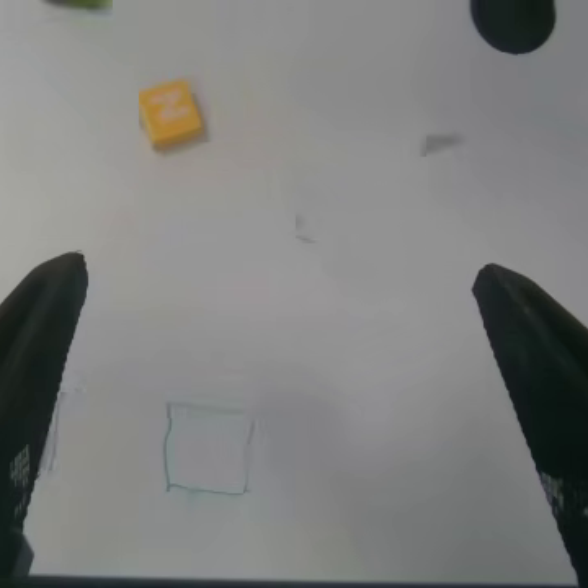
Prompt: Do you know how wide the empty green rectangle is in mm? No need to be exact. Answer in JSON.
Response: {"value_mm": 51}

